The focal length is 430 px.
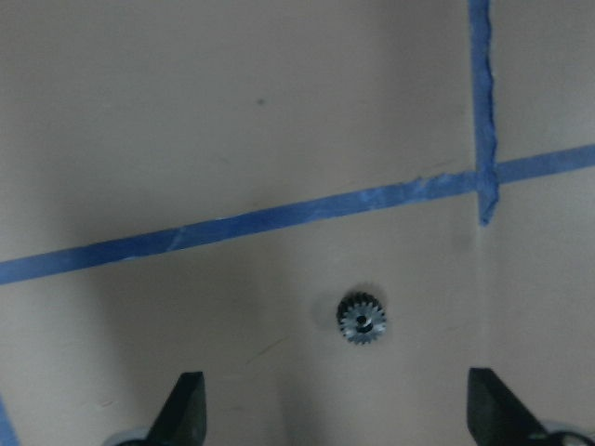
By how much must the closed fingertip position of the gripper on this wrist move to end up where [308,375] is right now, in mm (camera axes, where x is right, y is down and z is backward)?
(-9, 14, -41)

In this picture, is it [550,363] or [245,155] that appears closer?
[245,155]

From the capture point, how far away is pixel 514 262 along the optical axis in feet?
0.635

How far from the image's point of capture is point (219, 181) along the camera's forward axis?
0.575ft

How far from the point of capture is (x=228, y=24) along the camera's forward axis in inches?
6.31

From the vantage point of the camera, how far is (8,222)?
0.173m

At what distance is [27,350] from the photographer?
18.8 cm

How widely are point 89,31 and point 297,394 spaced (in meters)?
0.176

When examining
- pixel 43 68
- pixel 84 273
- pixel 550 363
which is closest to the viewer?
pixel 43 68

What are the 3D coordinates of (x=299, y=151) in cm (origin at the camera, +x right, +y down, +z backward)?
(-0.1, -2.9, -17.4)

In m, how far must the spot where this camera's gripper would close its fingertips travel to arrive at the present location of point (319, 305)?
0.038

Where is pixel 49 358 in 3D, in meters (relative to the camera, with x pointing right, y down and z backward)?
(-0.111, 0.060, -0.189)

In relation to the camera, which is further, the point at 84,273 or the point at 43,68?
the point at 84,273

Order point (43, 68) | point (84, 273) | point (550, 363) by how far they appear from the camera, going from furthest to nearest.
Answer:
point (550, 363), point (84, 273), point (43, 68)

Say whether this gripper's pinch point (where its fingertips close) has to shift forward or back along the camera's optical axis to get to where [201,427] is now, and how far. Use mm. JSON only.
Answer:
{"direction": "back", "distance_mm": 20}

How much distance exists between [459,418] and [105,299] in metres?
0.178

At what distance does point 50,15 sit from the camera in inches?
6.09

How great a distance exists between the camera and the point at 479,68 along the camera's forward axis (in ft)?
0.562

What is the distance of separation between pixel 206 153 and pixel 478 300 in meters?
0.137

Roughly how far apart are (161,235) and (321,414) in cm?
11.4

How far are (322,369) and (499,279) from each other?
9.1cm

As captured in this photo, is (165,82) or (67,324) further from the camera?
(67,324)

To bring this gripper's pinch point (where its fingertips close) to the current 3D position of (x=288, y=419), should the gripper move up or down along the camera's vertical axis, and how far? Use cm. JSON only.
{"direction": "down", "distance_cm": 3.7}

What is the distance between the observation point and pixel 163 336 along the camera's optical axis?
191 millimetres

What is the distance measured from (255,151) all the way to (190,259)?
0.054 metres

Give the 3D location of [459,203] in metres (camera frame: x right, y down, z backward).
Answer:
(0.068, -0.008, -0.185)

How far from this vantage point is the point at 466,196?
0.184m
